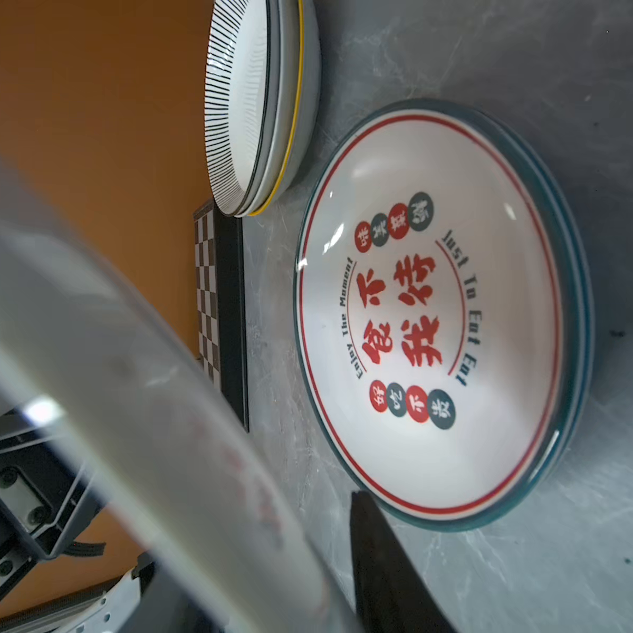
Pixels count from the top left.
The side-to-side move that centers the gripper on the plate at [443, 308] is 0.071m right.
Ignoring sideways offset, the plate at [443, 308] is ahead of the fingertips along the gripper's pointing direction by 0.092m.
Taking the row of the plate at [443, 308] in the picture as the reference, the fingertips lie below it.
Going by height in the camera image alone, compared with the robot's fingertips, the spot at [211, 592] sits lower.
